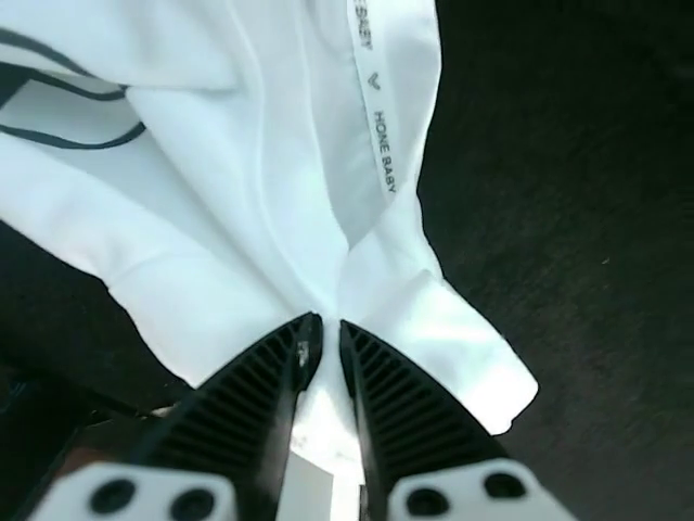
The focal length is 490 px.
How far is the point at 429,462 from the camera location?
0.084 meters

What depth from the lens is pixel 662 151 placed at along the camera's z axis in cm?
17.9

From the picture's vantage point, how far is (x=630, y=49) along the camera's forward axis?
0.162m

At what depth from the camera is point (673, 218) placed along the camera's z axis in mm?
192

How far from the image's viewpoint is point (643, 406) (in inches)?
9.56

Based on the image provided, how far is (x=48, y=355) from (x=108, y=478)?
19.7 cm

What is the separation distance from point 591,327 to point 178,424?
0.618 feet

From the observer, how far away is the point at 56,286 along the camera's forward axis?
21.6 centimetres

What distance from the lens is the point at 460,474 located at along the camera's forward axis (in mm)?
77

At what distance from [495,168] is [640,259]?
0.247 feet

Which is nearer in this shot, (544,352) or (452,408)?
(452,408)

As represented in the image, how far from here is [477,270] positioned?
8.11 inches

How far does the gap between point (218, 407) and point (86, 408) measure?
0.197 m

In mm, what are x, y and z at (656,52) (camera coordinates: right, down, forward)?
(98, -69, 162)

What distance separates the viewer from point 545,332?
0.726ft

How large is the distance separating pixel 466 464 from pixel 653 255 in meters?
0.160

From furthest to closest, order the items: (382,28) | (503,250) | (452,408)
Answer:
(503,250), (382,28), (452,408)

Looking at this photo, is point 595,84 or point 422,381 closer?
point 422,381

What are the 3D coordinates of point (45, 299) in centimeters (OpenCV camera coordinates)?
(-14.1, 1.7, 22.0)

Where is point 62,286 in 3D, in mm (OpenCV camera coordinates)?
(-131, 11, 216)

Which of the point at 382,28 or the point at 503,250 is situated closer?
the point at 382,28

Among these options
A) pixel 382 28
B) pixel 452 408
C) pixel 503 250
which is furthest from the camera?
pixel 503 250
